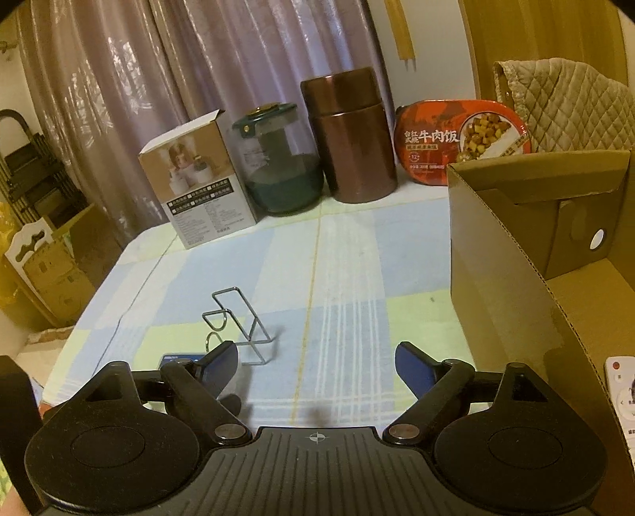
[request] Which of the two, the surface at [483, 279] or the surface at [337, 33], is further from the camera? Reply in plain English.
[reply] Comparing how far the surface at [483, 279] and the surface at [337, 33] are from the camera, the farther is the surface at [337, 33].
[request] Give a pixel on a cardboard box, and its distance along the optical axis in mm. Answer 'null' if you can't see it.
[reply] [516, 254], 101 mm
